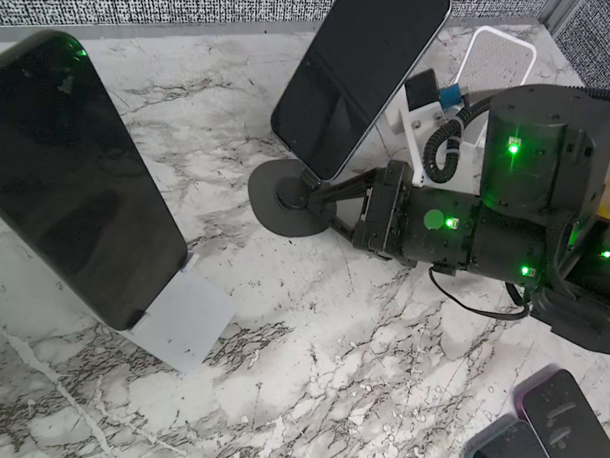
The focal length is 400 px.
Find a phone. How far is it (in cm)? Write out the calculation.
Pixel: (387, 14)
Edges: (316, 33), (400, 85)
Span in the image = √((400 - 316)² + (85 - 33)²) = 99 px
True span ≈ 7.1 cm
Depth = focal length × true span / span in the image = 400 × 7.1 / 99 = 28.7 cm
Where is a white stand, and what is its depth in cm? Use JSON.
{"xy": [187, 317], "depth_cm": 30.7}
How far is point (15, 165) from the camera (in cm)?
17.2
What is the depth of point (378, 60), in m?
0.283
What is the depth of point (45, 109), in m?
0.175
